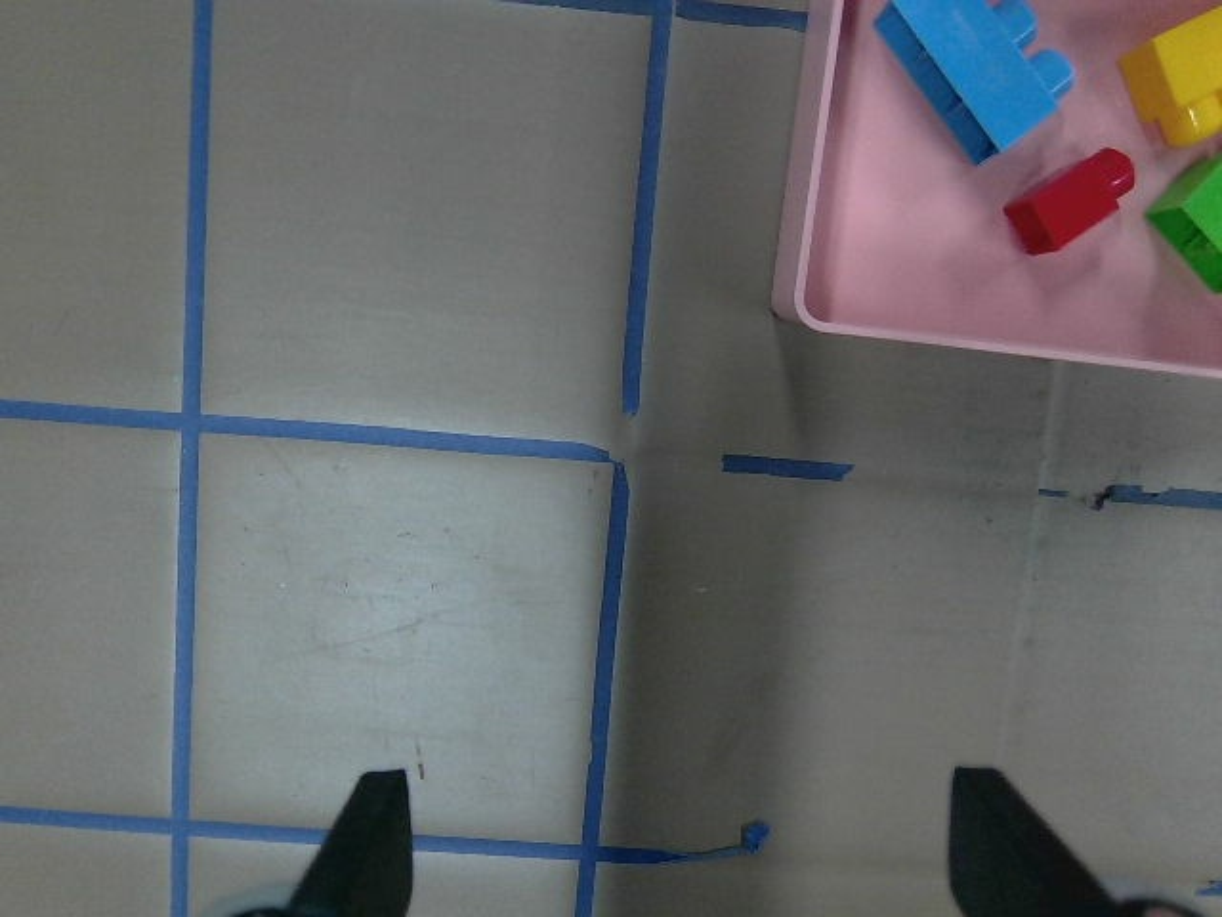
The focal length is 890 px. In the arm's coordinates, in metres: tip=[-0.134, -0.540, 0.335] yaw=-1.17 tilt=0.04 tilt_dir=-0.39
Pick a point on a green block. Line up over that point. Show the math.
Green block: pixel (1186, 214)
Going straight down, the gripper lands at: (624, 514)
Offset right in the picture ≈ 0.293 m
Offset up in the picture ≈ 0.154 m
Picture right, in the arm's axes = (cos(yaw), sin(yaw)) = (cos(-1.17), sin(-1.17)) = (0.390, -0.921)
Picture up, in the arm's axes = (-sin(yaw), cos(yaw)) = (0.921, 0.390)
Move = offset right × picture right + offset up × picture up = 0.293 × (0.390, -0.921) + 0.154 × (0.921, 0.390) = (0.256, -0.210) m
Target = tip + move = (-0.134, -0.540) + (0.256, -0.210) = (0.122, -0.750) m
Distance to move = √(0.256² + (-0.210)²) = 0.331 m
Lined up before the move (within 0.02 m)? 0.331 ≥ 0.02, so no
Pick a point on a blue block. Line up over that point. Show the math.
Blue block: pixel (957, 46)
Going straight down, the gripper lands at: (624, 514)
Offset right in the picture ≈ 0.169 m
Offset up in the picture ≈ 0.236 m
Picture right, in the arm's axes = (cos(yaw), sin(yaw)) = (cos(-1.17), sin(-1.17)) = (0.390, -0.921)
Picture up, in the arm's axes = (-sin(yaw), cos(yaw)) = (0.921, 0.390)
Move = offset right × picture right + offset up × picture up = 0.169 × (0.390, -0.921) + 0.236 × (0.921, 0.390) = (0.283, -0.064) m
Target = tip + move = (-0.134, -0.540) + (0.283, -0.064) = (0.149, -0.604) m
Distance to move = √(0.283² + (-0.064)²) = 0.290 m
Lined up before the move (within 0.02 m)? 0.290 ≥ 0.02, so no
